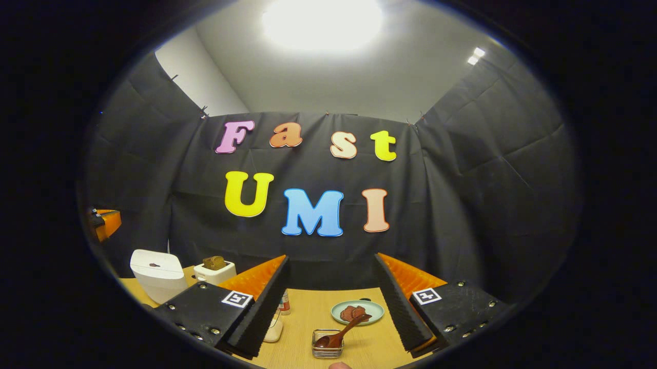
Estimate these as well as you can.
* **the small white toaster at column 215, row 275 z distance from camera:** 0.43 m
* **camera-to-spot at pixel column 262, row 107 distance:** 2.54 m
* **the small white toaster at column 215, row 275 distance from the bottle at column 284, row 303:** 0.29 m
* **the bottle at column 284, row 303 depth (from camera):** 0.43 m
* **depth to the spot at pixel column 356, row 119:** 1.25 m
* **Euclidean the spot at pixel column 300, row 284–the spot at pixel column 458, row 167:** 1.20 m
